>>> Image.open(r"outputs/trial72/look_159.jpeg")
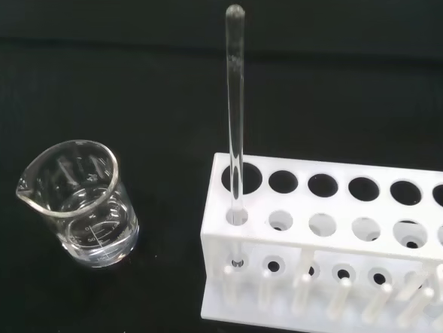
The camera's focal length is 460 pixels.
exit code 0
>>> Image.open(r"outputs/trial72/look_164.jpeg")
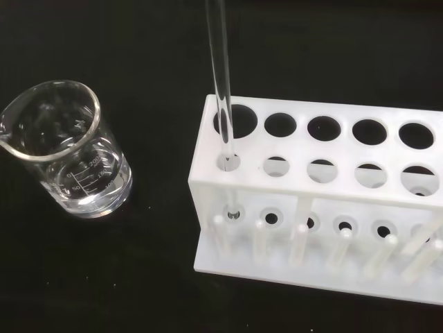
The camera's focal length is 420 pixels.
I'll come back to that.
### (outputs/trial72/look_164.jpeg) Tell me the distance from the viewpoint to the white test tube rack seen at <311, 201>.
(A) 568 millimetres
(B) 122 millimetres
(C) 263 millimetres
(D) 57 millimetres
C

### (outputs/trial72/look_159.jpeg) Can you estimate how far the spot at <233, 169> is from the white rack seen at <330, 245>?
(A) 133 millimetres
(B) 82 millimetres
B

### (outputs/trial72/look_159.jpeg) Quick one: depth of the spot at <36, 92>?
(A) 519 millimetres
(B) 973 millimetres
A

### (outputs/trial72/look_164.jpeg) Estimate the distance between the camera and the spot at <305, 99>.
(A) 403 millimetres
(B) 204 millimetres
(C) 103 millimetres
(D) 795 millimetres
A

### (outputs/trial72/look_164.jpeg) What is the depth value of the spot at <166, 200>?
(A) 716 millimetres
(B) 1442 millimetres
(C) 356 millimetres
C

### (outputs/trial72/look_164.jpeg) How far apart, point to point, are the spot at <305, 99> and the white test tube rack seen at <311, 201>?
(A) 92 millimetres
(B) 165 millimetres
B

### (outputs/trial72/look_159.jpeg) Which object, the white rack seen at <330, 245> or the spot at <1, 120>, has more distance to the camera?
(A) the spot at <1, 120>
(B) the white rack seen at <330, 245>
A

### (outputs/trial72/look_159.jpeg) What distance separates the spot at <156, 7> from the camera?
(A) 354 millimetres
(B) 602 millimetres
B

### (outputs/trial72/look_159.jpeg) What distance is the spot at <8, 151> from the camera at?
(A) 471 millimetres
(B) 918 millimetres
A

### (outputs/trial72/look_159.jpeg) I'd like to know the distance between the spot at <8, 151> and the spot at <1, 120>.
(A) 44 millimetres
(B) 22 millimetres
A

